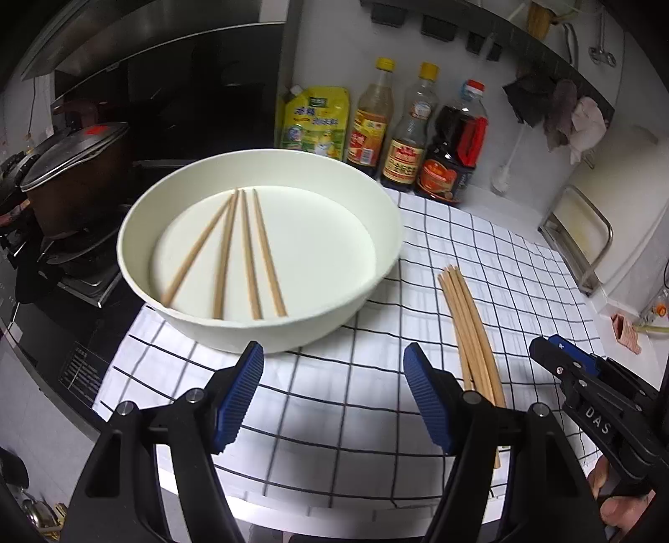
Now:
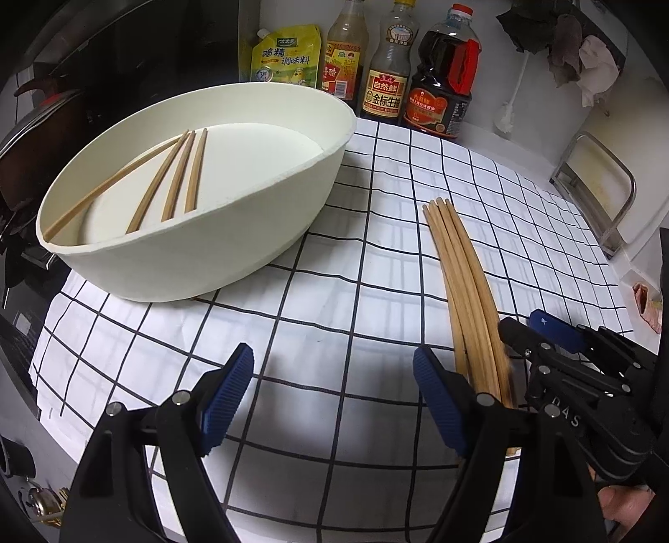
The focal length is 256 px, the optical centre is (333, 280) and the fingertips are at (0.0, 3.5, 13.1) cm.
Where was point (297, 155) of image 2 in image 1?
[344, 230]
